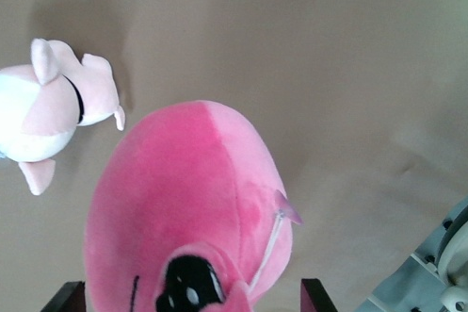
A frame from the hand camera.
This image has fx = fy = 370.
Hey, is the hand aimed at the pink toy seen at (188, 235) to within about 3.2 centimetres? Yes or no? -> yes
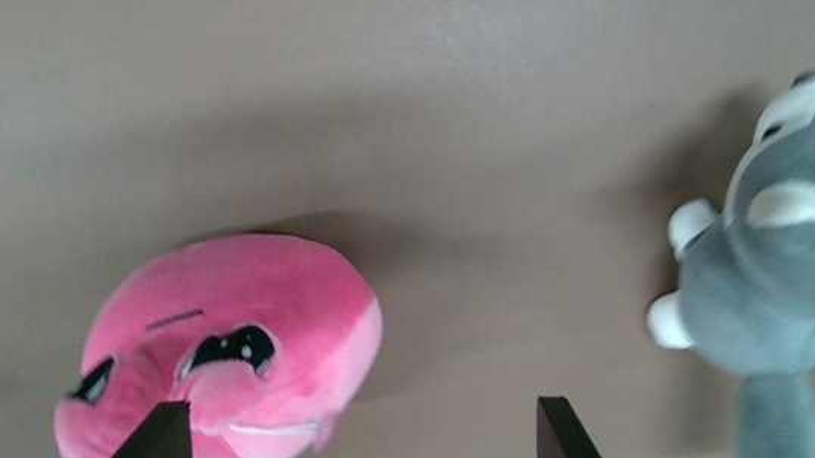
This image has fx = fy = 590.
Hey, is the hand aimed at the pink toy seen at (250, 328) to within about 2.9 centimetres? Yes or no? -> no
